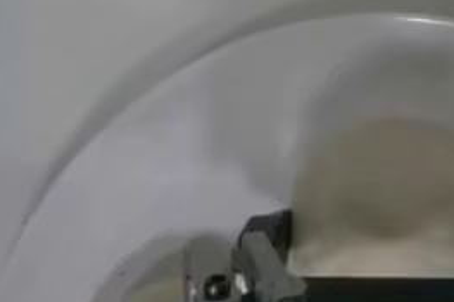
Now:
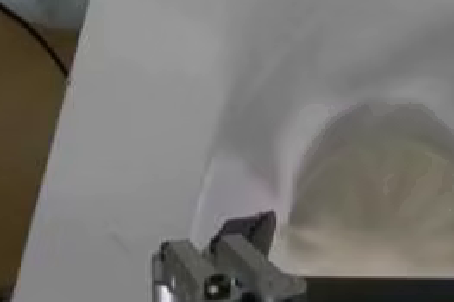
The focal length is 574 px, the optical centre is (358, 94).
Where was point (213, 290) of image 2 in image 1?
on the gripper
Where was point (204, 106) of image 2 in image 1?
out of view
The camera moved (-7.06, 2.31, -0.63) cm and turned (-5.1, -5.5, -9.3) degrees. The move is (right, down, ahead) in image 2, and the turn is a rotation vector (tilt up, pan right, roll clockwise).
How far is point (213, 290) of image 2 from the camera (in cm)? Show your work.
Match in image 1: it moves with the camera, so can't triangulate
Estimated depth: about 14.8 cm
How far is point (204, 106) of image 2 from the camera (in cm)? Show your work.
Match in image 1: out of view, so can't triangulate
Estimated depth: about 26.3 cm
